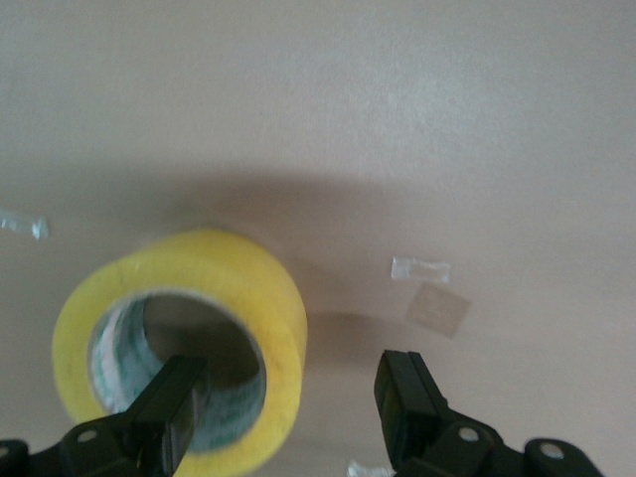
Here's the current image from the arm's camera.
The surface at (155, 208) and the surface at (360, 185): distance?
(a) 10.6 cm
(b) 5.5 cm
a
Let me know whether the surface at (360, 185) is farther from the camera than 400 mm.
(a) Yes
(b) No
b
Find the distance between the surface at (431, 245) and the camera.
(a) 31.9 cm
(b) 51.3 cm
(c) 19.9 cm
c
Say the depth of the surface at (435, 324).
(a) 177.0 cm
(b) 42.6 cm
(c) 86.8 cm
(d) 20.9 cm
d
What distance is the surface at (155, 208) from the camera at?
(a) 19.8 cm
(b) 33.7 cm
a
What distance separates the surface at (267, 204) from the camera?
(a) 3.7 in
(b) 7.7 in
b
